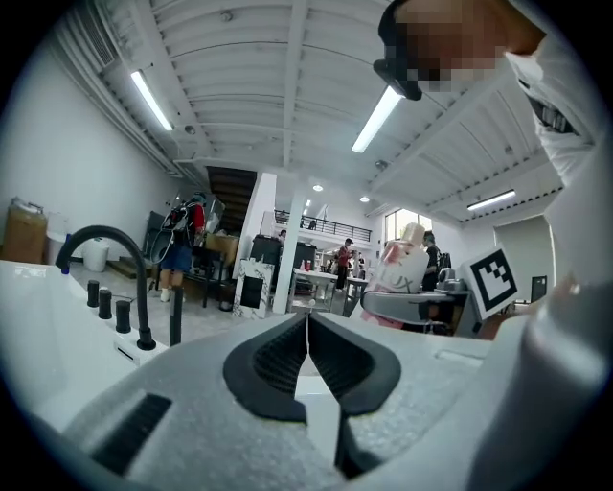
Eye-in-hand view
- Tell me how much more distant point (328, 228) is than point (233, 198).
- 1.46 m
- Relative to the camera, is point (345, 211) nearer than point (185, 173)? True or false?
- false
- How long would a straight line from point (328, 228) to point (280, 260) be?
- 2.67 m
